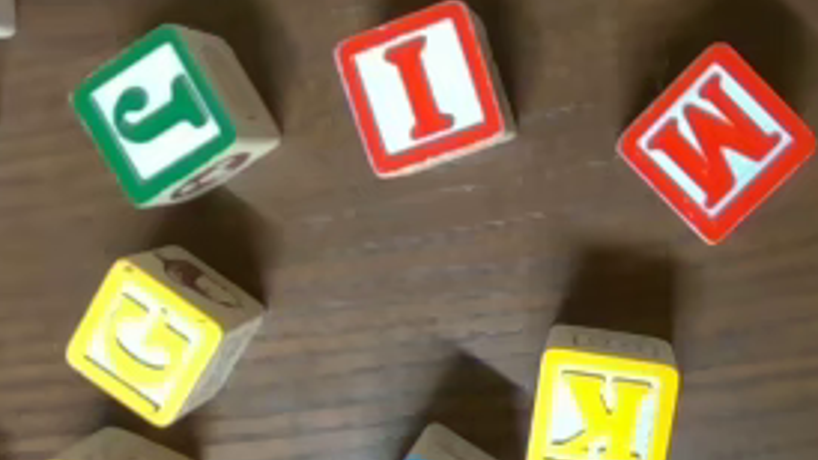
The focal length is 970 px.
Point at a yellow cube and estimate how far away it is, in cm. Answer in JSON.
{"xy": [610, 377], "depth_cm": 21.1}
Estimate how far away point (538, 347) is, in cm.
24.3
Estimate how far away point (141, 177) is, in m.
0.217
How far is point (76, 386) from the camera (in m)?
0.263
